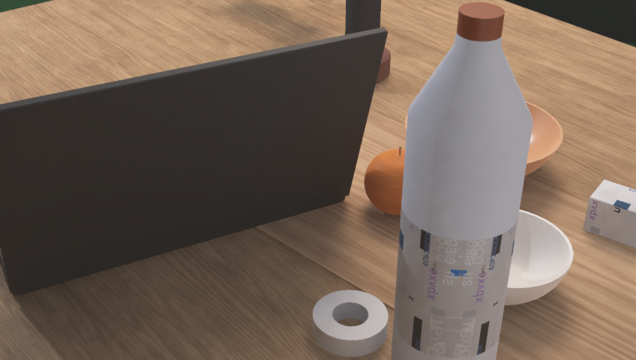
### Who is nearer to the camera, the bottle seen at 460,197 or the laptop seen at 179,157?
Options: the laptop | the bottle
the bottle

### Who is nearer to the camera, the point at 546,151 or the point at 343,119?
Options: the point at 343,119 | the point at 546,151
the point at 343,119

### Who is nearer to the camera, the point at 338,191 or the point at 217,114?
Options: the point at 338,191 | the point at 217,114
the point at 217,114

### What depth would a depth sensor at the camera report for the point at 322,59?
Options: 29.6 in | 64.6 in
29.6 in

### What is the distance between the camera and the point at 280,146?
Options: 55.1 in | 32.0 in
32.0 in

